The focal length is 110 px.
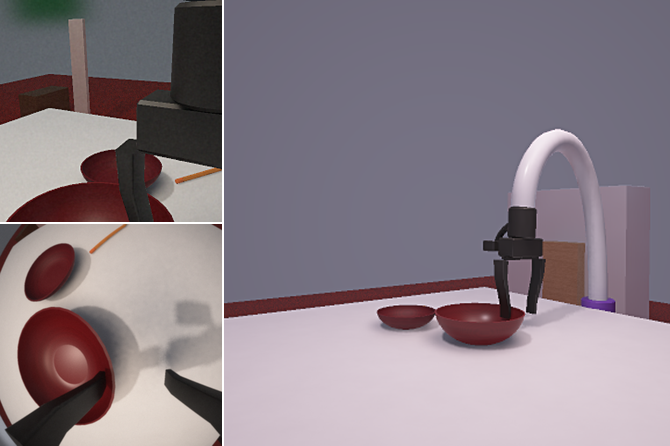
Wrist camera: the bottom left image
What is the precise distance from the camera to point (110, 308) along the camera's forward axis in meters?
0.168

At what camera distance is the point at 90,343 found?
15.7 cm

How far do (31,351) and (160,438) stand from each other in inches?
13.10

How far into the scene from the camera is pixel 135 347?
16.1cm

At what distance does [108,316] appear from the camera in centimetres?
16.9

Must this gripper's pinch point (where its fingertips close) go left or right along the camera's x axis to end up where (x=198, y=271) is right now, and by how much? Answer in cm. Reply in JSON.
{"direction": "right", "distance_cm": 13.7}

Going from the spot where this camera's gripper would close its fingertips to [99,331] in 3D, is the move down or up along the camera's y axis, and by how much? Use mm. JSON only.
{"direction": "up", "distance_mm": 62}

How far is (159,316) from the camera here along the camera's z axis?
15.4 cm

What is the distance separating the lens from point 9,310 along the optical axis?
226mm

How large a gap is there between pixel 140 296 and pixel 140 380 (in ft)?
0.445

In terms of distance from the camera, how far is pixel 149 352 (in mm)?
158

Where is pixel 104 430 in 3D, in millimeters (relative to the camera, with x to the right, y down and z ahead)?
(-23, 208, 173)

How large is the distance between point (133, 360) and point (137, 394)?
0.062m

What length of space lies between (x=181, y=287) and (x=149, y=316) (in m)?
0.082

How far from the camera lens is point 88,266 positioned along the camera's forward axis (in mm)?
177

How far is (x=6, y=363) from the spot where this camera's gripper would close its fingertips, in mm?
394

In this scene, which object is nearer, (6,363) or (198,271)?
(198,271)

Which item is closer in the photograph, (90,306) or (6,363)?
(90,306)

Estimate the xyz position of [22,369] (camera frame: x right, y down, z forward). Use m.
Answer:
(-0.166, 0.061, 0.149)

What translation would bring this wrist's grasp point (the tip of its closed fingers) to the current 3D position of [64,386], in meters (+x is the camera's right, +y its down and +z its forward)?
(-0.121, 0.038, 0.051)

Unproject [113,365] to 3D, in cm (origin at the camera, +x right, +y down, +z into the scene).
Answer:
(0.3, 4.9, 16.8)

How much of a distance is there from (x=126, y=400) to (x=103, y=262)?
0.252 metres

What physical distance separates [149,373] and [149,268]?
18.0cm

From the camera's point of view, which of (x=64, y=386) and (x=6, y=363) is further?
(x=6, y=363)

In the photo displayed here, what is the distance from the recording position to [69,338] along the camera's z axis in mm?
175
